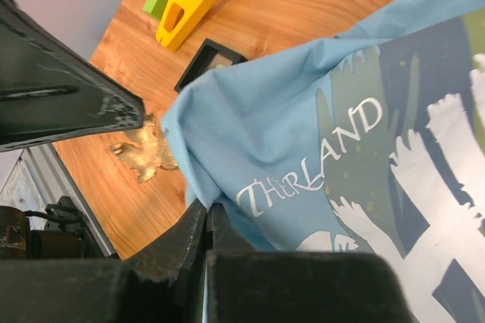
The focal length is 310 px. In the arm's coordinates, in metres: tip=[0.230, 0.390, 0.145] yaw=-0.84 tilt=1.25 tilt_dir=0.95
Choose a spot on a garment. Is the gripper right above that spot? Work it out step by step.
Garment: at (300, 127)
Going straight down, the gripper lands at: (304, 229)
Gap right in the picture: about 0.033 m
Gap up in the picture: about 0.051 m
Picture right, in the arm's axes = (cos(yaw), sin(yaw)) = (cos(-0.84), sin(-0.84)) = (0.667, -0.745)
Picture up, in the arm's axes = (-sin(yaw), cos(yaw)) = (0.745, 0.667)
Move = gap right * picture right + gap up * picture up = 0.033 * (0.667, -0.745) + 0.051 * (0.745, 0.667) = (0.060, 0.009) m
New position = tip + move = (0.230, 0.390) + (0.060, 0.009) = (0.290, 0.399) m
Length of the move = sqrt(0.060^2 + 0.009^2) = 0.061 m
Lined up (within 0.02 m)? 0.061 >= 0.02, so no
